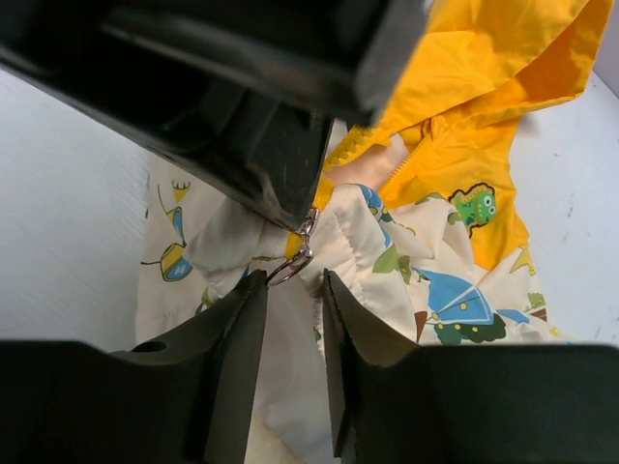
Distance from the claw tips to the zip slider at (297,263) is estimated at 8 millimeters.
